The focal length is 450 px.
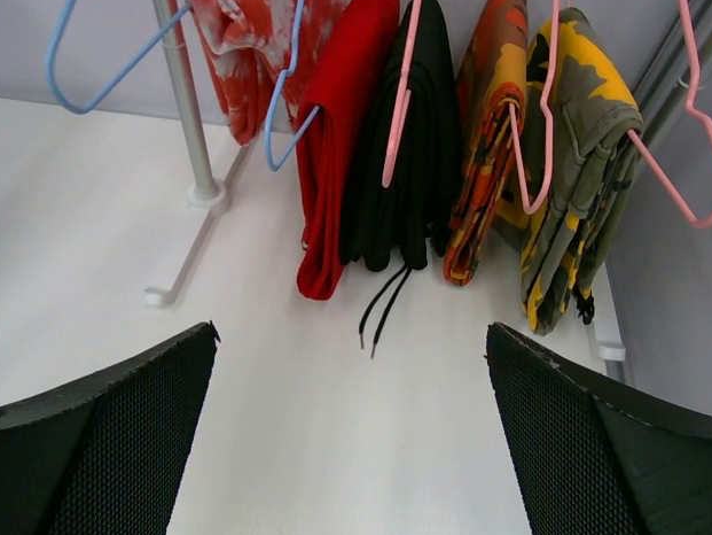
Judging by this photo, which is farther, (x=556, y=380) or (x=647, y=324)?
(x=647, y=324)

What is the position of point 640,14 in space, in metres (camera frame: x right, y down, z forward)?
(0.351, -0.312, 0.546)

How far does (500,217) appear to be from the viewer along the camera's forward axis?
0.592m

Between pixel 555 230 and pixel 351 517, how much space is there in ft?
1.115

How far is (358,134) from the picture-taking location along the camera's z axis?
397 mm

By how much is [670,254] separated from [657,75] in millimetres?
245

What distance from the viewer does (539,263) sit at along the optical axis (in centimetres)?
45.0

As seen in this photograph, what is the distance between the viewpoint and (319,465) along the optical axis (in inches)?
18.22

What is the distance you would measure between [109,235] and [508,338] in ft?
2.081

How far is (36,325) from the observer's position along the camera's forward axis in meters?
0.547

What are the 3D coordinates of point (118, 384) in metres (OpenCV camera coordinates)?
(-0.049, 0.024, 0.092)

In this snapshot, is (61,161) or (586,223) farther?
(61,161)

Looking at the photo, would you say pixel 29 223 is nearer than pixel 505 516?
No

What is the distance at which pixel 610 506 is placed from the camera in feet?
0.254

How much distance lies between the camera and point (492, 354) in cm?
14.4

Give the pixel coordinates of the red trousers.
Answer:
[337,140]

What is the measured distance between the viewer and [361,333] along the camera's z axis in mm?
547

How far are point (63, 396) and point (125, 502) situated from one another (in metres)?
0.026
